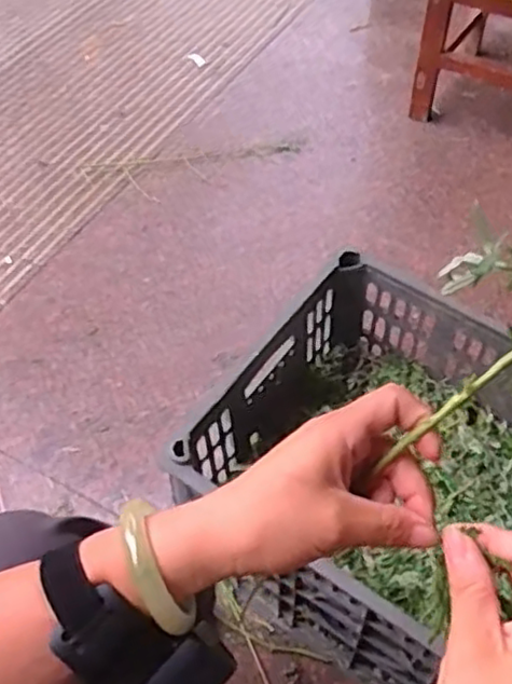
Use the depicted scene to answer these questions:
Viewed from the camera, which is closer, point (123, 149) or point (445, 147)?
point (445, 147)

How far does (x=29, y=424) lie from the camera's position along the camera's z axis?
0.980 meters

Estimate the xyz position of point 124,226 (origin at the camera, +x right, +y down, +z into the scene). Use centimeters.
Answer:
(-20.3, -18.3, 115.9)

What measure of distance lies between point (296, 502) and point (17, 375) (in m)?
0.786

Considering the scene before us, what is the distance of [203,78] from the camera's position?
1.372 metres

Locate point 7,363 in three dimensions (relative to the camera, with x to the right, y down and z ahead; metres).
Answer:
(-0.340, 0.028, 1.043)

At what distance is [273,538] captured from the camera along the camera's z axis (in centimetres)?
31.8

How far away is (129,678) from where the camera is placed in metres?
0.345

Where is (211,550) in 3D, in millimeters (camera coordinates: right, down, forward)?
(-19, 92, 326)

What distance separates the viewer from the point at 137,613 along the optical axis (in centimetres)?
33.3

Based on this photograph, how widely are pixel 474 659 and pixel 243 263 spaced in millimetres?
825

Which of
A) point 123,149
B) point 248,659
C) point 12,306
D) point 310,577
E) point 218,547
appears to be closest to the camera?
point 218,547

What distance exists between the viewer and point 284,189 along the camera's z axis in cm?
116.4

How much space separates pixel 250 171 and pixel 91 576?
3.125ft

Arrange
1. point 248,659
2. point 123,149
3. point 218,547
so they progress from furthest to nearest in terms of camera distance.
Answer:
point 123,149 → point 248,659 → point 218,547

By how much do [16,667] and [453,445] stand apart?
52.6cm

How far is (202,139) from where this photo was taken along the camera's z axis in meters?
1.284

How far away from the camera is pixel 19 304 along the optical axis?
1104 millimetres

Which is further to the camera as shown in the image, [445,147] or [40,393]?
[445,147]

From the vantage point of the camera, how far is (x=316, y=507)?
1.043 ft

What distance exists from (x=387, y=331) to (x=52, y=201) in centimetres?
66.1

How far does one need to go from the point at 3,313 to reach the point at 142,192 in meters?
0.284
